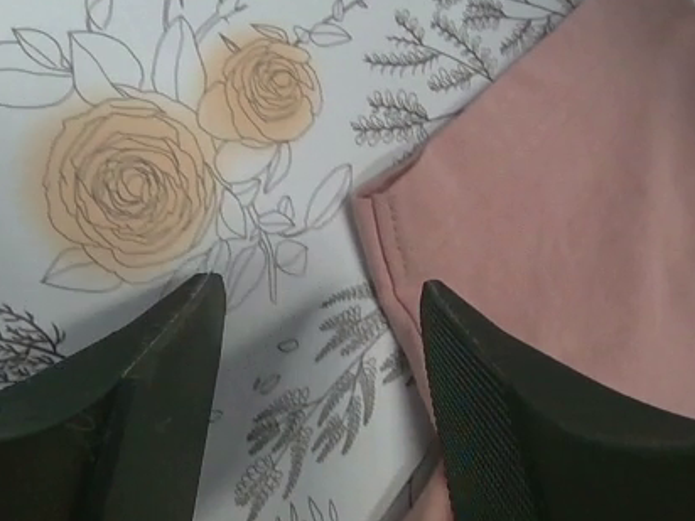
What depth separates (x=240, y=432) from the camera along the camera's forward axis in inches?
6.27

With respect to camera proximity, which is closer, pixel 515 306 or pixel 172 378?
pixel 172 378

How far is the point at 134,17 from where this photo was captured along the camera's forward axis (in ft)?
0.47

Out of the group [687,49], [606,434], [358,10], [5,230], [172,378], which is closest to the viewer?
[606,434]

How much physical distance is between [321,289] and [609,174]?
118 mm

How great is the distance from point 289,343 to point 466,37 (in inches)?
4.07

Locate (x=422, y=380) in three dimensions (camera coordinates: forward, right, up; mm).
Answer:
(179, 20, -32)

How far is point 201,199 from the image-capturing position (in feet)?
0.50

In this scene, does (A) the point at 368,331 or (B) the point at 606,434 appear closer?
(B) the point at 606,434

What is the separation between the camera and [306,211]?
167mm

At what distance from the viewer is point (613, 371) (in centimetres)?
22.8

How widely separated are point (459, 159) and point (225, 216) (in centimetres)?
7.4

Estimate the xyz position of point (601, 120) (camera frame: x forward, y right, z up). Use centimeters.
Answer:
(22.5, 8.6, 4.8)

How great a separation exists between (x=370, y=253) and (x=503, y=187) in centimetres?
5.3

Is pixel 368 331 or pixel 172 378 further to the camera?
pixel 368 331

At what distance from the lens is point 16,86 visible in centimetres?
13.0

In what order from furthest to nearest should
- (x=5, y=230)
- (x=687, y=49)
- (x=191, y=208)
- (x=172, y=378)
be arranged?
1. (x=687, y=49)
2. (x=191, y=208)
3. (x=5, y=230)
4. (x=172, y=378)

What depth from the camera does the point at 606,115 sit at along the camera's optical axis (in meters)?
0.23

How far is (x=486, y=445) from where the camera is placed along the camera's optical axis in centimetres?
8.9

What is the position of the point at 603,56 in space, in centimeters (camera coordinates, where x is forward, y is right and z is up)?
(22.4, 8.7, 7.0)

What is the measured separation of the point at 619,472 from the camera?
51mm

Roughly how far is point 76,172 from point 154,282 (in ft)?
0.10

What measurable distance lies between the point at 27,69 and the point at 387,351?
0.365ft
